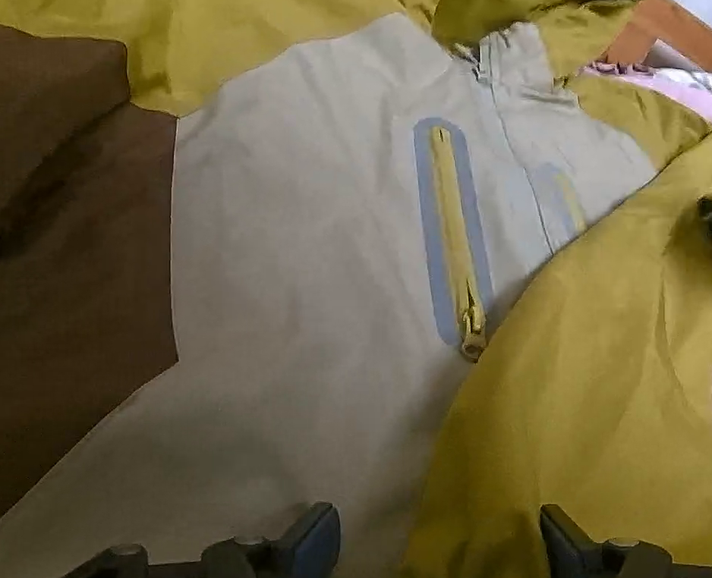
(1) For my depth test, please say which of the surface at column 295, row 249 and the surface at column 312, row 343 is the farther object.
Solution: The surface at column 295, row 249
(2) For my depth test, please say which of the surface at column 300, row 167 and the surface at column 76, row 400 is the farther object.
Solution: The surface at column 300, row 167
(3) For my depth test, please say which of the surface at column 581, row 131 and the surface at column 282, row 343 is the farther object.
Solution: The surface at column 581, row 131
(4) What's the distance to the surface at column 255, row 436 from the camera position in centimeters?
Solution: 16.6 centimeters
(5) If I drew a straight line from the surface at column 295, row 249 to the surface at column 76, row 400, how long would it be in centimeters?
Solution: 11.6 centimeters
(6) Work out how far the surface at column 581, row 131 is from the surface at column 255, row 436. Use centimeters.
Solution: 34.6 centimeters
